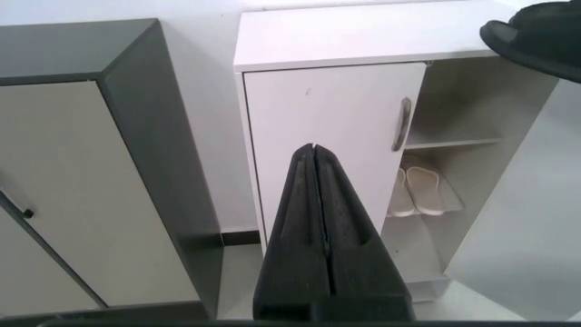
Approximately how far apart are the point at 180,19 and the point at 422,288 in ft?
3.086

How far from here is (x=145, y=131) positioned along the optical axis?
20.12 inches

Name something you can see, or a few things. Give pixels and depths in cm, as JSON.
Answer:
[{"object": "dark grey cabinet", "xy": [73, 54], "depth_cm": 44.6}, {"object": "white cabinet", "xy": [336, 36], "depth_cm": 45.8}]

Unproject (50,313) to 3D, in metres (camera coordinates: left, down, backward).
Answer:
(0.627, 0.381, -0.765)

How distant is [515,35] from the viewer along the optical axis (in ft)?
1.157

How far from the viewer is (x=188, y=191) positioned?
0.721m

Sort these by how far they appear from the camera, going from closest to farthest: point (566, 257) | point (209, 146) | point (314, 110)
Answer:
1. point (314, 110)
2. point (566, 257)
3. point (209, 146)

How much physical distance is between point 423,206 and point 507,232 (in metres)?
0.173

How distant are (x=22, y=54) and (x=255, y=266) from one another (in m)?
0.821

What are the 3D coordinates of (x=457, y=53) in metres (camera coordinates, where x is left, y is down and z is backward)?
(-0.232, -0.159, -0.401)

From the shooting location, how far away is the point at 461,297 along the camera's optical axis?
35.78 inches

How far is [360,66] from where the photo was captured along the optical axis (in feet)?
1.324

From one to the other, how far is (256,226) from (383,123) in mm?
685

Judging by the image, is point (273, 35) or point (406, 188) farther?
point (406, 188)

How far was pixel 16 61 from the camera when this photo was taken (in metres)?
0.431

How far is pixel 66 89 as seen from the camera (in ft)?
1.312

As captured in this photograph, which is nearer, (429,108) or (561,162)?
(561,162)

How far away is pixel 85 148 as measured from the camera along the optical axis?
0.460 metres
